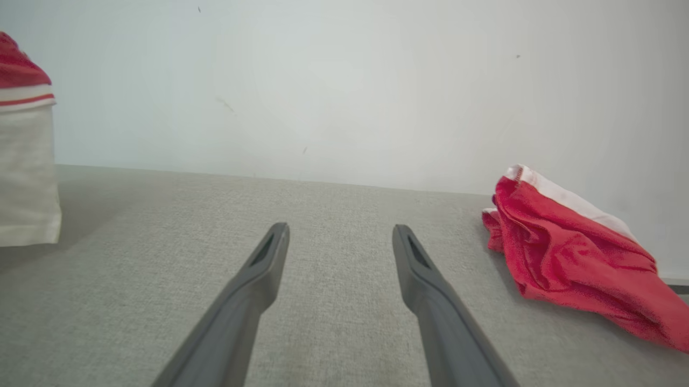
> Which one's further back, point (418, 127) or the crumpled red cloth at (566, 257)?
point (418, 127)
